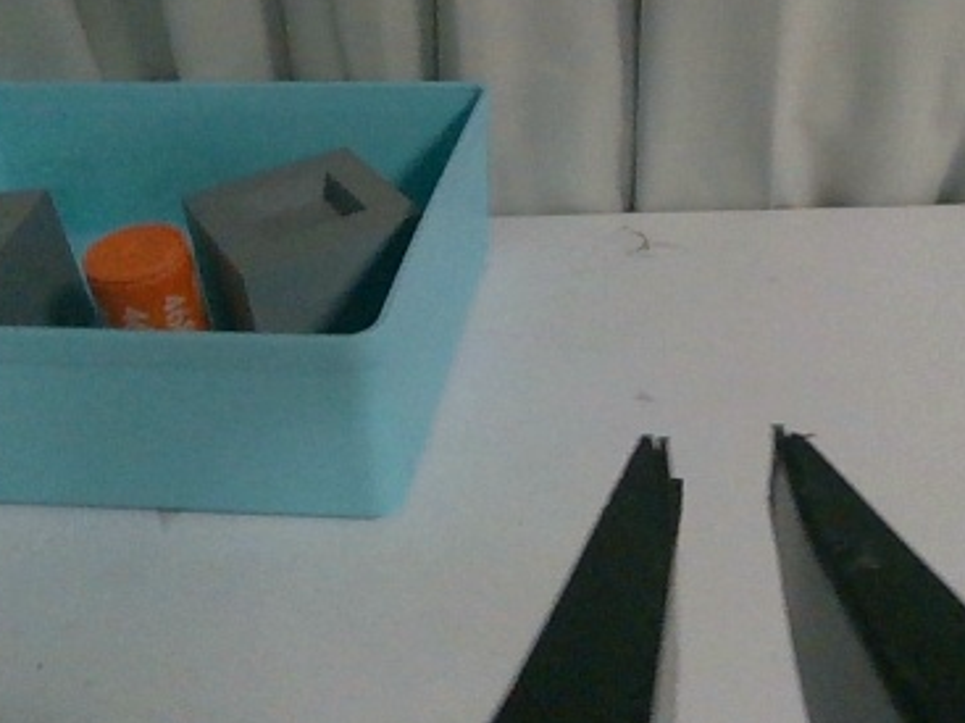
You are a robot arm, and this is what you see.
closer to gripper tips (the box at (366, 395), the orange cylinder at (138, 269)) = the box
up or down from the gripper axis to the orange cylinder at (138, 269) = down
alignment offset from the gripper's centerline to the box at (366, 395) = left: 0.093 m and down: 0.183 m
